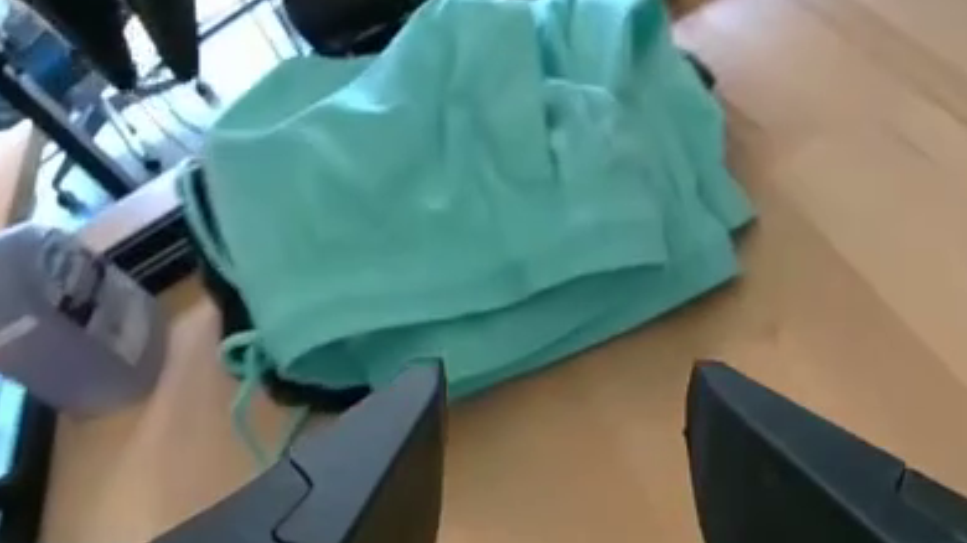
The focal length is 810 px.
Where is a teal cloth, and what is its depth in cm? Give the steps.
Location: (477, 197)
Endpoints: (241, 290), (702, 88)
Size in the image = sqrt((702 - 241)^2 + (290 - 88)^2) = 503 px
Actual size: about 27.1 cm
Distance from the camera = focal length * actual size / size in the image = 810 * 27.1 / 503 = 43.6 cm
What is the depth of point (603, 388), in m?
0.421
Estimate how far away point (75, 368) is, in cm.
55.9
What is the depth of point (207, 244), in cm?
49.0
